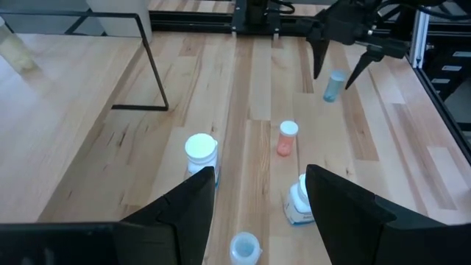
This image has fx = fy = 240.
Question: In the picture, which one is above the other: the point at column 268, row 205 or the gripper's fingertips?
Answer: the gripper's fingertips

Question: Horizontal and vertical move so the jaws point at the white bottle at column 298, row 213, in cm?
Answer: right by 6.3 cm and down by 13.0 cm

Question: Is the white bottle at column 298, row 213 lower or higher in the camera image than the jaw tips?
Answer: lower

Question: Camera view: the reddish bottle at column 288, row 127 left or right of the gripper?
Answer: right

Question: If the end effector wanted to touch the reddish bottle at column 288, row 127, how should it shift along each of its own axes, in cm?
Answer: right by 6.4 cm, down by 5.3 cm and forward by 23.5 cm

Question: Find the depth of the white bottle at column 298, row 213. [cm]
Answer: 28.6 cm

